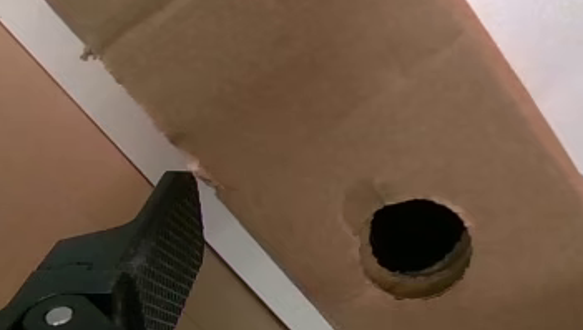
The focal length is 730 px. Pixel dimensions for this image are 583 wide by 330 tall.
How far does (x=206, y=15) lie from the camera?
0.120 meters

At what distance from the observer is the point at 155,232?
0.135 m

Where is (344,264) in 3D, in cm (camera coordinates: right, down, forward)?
(1.0, 1.9, 13.8)

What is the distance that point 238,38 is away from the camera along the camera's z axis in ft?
0.397

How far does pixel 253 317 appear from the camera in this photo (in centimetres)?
36.5

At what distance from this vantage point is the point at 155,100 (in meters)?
0.128

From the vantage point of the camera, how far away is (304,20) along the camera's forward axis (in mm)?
118

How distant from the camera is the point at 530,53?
33.5 cm

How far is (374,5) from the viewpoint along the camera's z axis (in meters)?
0.116

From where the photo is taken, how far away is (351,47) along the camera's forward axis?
0.119 m
